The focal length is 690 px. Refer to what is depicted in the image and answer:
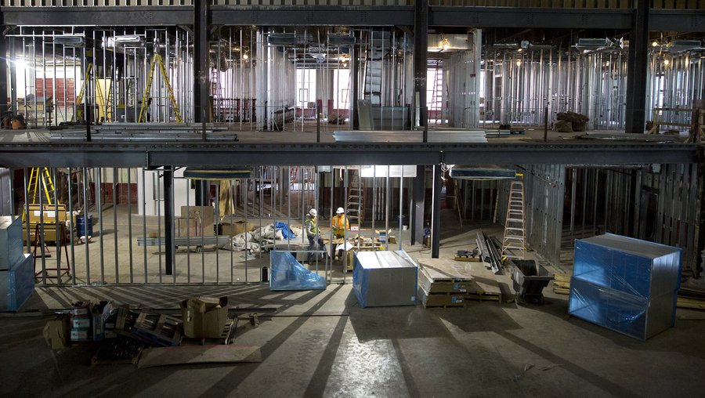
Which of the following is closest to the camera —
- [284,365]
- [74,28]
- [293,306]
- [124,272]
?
[284,365]

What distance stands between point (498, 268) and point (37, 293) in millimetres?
11038

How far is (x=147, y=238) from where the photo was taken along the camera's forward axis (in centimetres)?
1936

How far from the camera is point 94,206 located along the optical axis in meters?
27.2

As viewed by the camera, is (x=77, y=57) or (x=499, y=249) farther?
(x=77, y=57)

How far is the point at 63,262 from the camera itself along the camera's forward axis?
60.6 ft

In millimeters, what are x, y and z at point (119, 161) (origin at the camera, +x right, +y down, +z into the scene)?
(-4984, -796, 14680)

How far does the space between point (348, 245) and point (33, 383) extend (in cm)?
925

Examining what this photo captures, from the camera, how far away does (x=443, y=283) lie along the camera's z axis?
1457 centimetres

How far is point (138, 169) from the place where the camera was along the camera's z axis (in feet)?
71.2

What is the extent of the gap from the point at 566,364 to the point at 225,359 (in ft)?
18.9

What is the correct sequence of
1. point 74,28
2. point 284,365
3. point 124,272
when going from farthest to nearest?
1. point 74,28
2. point 124,272
3. point 284,365

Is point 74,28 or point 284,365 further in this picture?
point 74,28

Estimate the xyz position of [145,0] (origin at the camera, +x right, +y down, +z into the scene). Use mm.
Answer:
(-6292, -6030, 20844)

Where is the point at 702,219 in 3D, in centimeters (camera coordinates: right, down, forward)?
(862, 51, 1692)

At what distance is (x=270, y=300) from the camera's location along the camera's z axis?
14969 mm

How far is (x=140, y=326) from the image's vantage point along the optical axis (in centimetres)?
1204

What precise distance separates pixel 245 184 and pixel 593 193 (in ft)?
39.7

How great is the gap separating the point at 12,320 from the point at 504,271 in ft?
37.5

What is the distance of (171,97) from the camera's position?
21.6 metres

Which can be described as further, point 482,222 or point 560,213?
point 482,222

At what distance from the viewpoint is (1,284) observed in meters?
13.9

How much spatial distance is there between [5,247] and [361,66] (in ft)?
49.1
